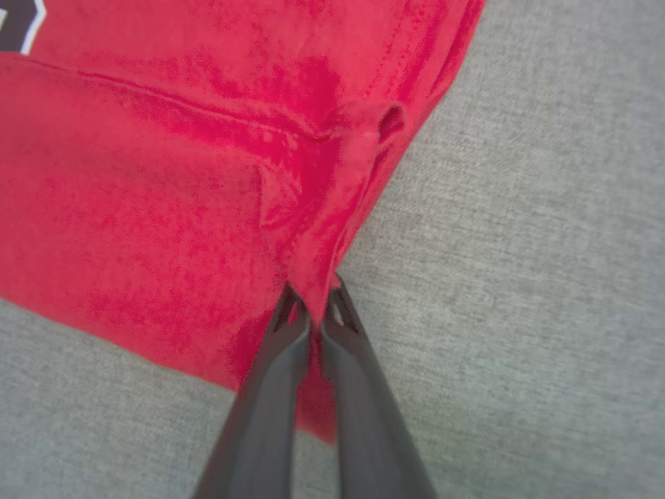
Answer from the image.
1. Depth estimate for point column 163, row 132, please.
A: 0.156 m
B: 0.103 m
B
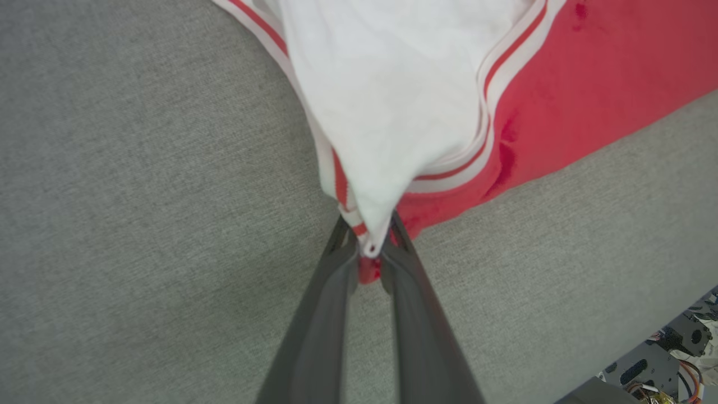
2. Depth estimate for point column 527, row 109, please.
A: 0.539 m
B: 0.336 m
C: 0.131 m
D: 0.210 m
C
